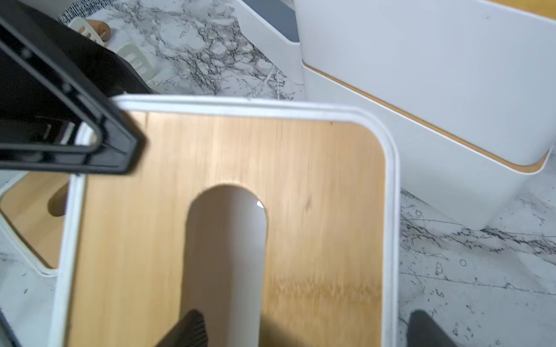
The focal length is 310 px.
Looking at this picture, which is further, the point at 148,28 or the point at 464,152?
the point at 148,28

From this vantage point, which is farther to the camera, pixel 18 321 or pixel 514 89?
pixel 18 321

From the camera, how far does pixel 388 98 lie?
237 mm

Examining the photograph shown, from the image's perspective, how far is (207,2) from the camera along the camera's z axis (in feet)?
1.931

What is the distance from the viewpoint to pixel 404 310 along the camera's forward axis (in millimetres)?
251

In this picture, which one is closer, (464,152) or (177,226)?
(177,226)

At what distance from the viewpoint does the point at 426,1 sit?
6.42 inches

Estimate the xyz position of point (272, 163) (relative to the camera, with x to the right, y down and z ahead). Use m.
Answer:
(-0.001, -0.004, 0.109)

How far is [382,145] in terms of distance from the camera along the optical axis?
0.101 meters

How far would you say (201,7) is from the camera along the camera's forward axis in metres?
0.579

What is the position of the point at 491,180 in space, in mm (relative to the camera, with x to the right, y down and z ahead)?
(162, 5, 216)

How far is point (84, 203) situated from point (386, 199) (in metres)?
0.108

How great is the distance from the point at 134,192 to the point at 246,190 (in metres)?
0.040

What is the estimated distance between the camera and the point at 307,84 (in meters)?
0.302

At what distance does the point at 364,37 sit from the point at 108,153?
0.179 meters

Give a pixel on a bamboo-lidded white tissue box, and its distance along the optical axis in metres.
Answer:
(308, 177), 0.105 metres

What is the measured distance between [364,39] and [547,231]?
23.8cm

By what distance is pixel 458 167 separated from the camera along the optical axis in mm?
230
